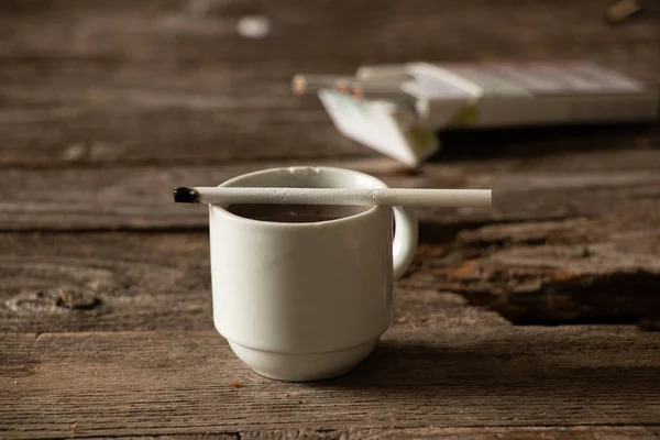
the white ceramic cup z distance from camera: 38.7cm
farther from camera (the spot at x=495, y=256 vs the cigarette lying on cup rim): the spot at x=495, y=256
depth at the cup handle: 41.8cm
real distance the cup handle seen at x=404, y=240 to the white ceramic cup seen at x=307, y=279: 4.4cm
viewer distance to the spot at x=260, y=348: 39.6cm
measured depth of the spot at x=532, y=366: 41.5cm
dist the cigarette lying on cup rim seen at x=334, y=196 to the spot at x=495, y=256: 12.7cm
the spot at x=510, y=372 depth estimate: 41.1cm
